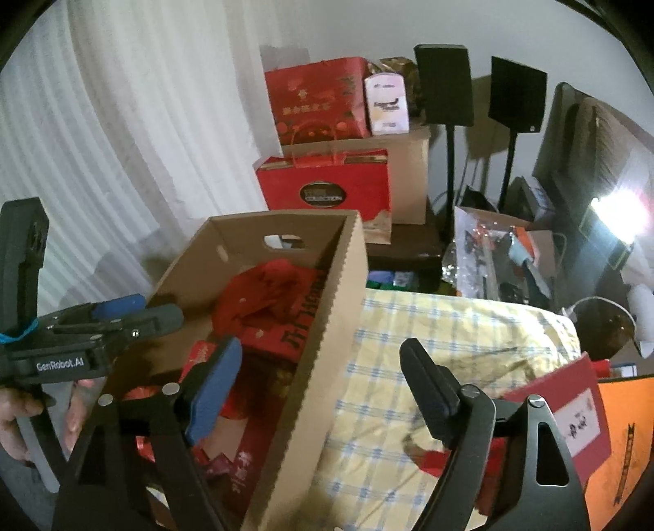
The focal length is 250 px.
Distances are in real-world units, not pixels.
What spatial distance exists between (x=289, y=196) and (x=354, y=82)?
1.079ft

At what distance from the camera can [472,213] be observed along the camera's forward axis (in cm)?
58.7

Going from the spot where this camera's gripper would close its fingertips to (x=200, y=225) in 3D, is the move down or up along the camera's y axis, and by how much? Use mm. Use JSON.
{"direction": "up", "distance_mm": 113}

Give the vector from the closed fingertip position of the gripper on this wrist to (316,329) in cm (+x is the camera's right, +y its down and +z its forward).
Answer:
(-0.4, 0.9, 6.6)

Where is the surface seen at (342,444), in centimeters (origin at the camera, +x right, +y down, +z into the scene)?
(2.3, 18.3, 22.0)

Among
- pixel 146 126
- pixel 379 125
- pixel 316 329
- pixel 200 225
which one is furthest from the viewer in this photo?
pixel 379 125

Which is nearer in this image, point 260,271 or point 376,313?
point 376,313

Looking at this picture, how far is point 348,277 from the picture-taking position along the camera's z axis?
0.25 m

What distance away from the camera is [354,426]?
232mm

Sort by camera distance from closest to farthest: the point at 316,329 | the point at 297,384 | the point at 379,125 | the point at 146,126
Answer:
the point at 297,384, the point at 316,329, the point at 146,126, the point at 379,125

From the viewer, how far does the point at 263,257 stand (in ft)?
1.33

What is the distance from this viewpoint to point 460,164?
0.82m

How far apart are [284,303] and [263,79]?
526 mm

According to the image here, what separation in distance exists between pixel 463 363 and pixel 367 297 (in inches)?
6.22

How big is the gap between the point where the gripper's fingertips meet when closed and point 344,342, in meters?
0.13

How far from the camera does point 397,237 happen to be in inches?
26.38

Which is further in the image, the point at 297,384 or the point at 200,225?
the point at 200,225

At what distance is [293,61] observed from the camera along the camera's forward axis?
0.60 m

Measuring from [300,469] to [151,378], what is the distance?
233mm

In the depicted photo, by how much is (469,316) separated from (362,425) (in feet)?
0.64

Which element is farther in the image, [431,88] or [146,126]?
[431,88]

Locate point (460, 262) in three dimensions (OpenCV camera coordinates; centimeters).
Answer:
(31.4, -1.9, 50.4)

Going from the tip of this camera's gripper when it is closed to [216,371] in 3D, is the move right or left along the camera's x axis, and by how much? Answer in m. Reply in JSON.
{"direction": "left", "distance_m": 0.040}

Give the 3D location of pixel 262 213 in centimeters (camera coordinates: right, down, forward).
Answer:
(-8.1, -8.1, 33.6)

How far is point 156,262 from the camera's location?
1.314 ft

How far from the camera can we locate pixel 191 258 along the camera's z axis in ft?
1.09

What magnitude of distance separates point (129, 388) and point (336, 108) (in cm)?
64.5
